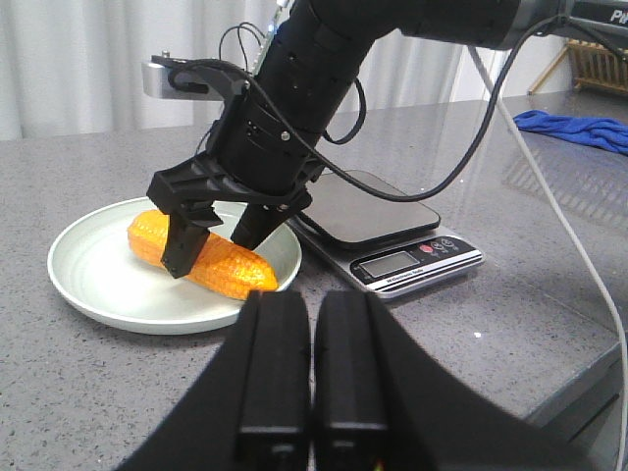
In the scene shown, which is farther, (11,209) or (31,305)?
(11,209)

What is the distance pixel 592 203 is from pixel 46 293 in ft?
2.09

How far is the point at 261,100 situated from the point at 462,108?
854 millimetres

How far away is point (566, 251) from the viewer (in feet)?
1.68

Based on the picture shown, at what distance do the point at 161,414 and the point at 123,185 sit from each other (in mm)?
333

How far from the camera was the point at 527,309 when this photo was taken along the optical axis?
0.41 m

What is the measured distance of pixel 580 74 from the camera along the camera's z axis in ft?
4.46

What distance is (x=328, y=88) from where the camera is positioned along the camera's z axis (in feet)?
1.00

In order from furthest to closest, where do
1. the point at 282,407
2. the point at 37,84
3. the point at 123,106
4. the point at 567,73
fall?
the point at 567,73
the point at 123,106
the point at 37,84
the point at 282,407

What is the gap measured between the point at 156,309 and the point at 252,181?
0.12 meters

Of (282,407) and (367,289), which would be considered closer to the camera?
(282,407)

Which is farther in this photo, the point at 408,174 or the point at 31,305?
the point at 408,174

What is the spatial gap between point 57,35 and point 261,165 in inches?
18.52

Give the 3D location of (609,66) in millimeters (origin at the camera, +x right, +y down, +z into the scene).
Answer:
(783, -391, 1287)

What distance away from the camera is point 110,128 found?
2.344ft

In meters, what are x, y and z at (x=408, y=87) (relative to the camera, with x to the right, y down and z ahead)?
(0.193, -0.258, 0.990)

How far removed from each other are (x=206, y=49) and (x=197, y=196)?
19.85 inches

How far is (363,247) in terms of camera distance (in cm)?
43.3

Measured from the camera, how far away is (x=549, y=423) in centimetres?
34.1

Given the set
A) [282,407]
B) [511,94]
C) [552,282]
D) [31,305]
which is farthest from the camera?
[511,94]

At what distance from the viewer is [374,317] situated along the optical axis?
100 mm

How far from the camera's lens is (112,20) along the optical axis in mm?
661

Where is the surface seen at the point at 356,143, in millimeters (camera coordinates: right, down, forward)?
(68, -113, 774)
